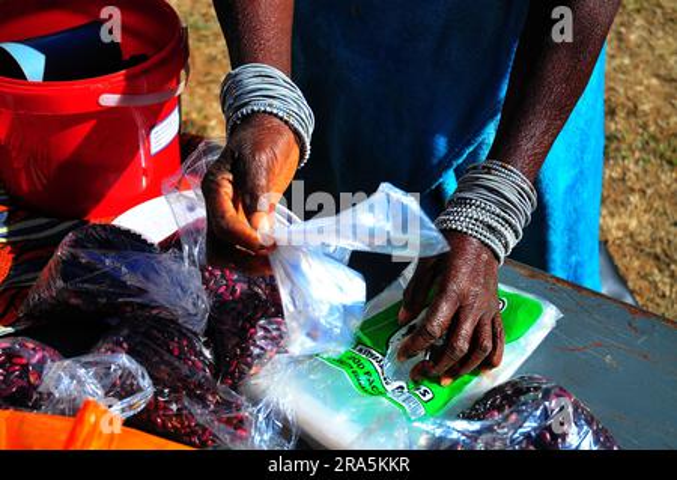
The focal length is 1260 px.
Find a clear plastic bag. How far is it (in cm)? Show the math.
Position in the image: (385, 384)
Opposite edges: (247, 393), (554, 324)
Apparent span = sqrt((554 - 247)**2 + (393 - 324)**2) = 315 px
Real span ~ 22.6 cm
Distance from the camera = focal length * real span / apparent span = 1260 * 22.6 / 315 = 90.4 cm
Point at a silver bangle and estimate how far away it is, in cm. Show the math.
Position in the image: (267, 100)
Opposite edges: (226, 77), (313, 128)
Apparent span = sqrt((313 - 226)**2 + (128 - 77)**2) = 101 px
Real span ~ 7.5 cm
Distance from the camera = focal length * real span / apparent span = 1260 * 7.5 / 101 = 93.6 cm
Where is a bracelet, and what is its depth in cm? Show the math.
Position in the image: (491, 206)
Opposite edges: (443, 230), (527, 179)
Apparent span = sqrt((527 - 443)**2 + (230 - 179)**2) = 98 px
Real span ~ 7.1 cm
Distance from the camera = focal length * real span / apparent span = 1260 * 7.1 / 98 = 91.3 cm
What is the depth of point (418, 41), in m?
1.08
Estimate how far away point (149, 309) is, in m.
0.95
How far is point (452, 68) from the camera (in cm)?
109.4
